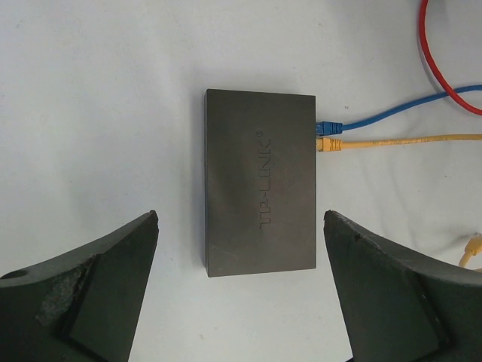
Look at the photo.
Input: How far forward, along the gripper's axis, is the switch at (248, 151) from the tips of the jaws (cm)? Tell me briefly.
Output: About 10 centimetres.
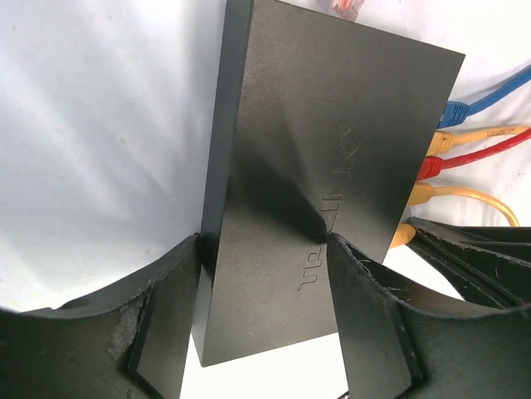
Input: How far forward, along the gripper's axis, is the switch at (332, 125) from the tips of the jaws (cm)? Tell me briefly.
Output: About 2 centimetres.
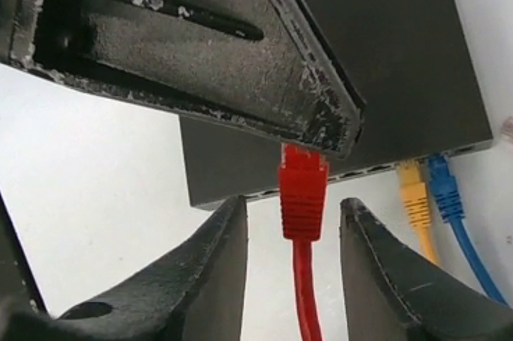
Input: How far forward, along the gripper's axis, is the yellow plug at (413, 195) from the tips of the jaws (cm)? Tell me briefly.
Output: About 7 centimetres.
